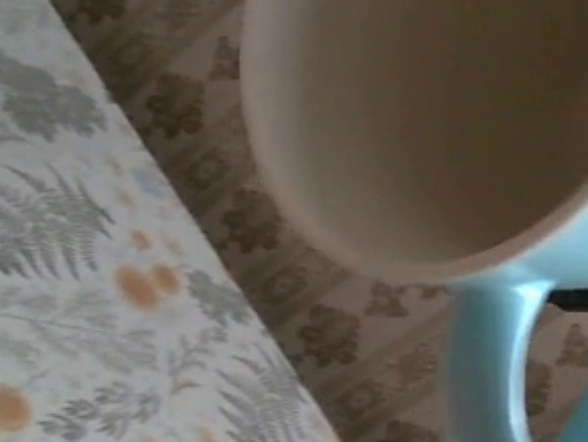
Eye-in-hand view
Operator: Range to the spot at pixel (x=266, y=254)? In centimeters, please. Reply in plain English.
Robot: The z-distance from the camera to the spot at pixel (x=266, y=254) is 82 centimeters.
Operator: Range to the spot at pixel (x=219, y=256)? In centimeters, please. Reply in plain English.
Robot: The z-distance from the camera to the spot at pixel (x=219, y=256) is 84 centimeters.
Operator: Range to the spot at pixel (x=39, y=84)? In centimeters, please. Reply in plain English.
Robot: The z-distance from the camera to the spot at pixel (x=39, y=84) is 71 centimeters.
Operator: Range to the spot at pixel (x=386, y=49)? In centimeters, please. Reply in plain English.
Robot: The z-distance from the camera to the spot at pixel (x=386, y=49) is 16 centimeters.
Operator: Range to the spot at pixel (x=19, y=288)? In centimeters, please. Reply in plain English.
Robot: The z-distance from the camera to the spot at pixel (x=19, y=288) is 55 centimeters.
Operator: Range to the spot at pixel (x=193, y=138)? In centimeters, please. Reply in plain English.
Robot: The z-distance from the camera to the spot at pixel (x=193, y=138) is 84 centimeters.
